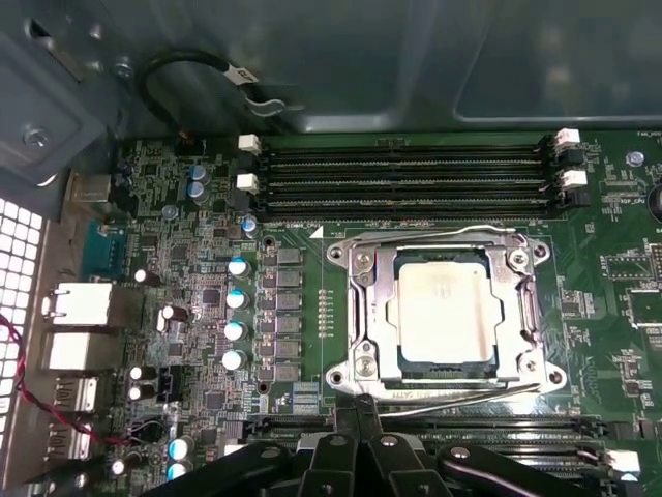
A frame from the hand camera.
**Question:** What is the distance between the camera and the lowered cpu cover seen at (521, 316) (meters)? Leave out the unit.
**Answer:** 0.176

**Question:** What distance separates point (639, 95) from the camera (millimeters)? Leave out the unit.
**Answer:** 181

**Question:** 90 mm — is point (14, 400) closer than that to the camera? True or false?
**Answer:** False

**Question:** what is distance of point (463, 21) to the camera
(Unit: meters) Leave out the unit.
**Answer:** 0.141

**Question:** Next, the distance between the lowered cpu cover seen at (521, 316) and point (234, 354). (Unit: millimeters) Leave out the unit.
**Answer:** 125

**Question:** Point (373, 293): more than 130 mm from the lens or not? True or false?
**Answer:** True

